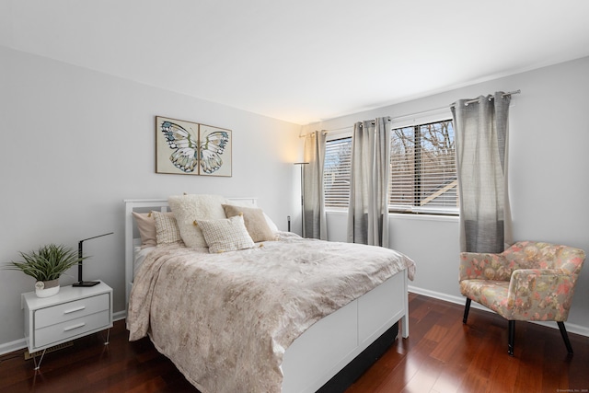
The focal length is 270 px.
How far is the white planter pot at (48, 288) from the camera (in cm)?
211.5
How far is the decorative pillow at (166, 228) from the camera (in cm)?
260.1
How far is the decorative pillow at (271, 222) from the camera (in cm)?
323.3
